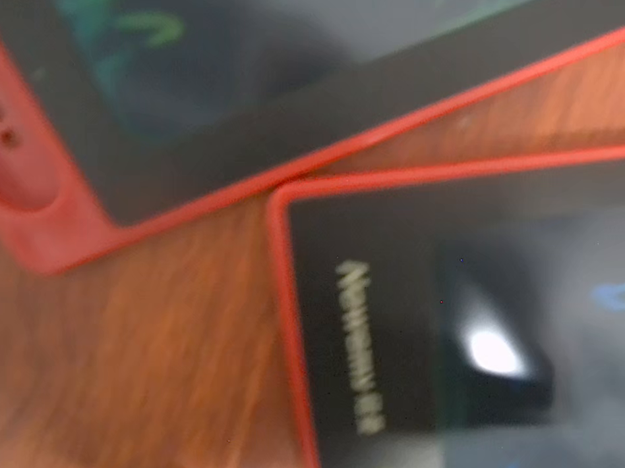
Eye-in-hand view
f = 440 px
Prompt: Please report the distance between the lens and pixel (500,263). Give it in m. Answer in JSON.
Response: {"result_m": 0.088}

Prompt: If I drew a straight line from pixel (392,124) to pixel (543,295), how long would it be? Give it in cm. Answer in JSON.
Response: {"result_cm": 4.9}

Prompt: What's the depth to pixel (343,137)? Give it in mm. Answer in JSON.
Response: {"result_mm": 84}

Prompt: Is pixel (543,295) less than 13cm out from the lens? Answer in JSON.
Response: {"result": true}

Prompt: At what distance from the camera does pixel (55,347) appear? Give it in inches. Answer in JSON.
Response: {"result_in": 3.9}

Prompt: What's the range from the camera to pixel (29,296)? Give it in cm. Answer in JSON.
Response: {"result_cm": 9.5}

